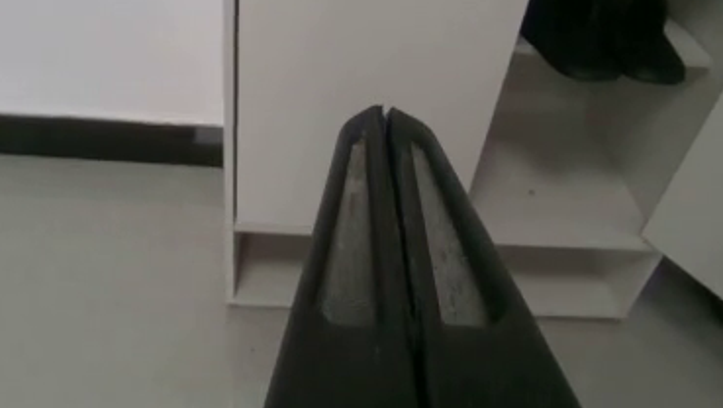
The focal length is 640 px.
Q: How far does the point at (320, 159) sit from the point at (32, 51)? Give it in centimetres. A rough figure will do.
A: about 46 centimetres
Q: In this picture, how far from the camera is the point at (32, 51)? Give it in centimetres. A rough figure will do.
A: about 80 centimetres
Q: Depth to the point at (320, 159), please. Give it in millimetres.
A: about 611 millimetres
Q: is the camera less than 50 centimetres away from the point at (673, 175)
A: no
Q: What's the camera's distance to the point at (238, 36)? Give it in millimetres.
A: about 510 millimetres
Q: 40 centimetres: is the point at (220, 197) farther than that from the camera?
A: yes
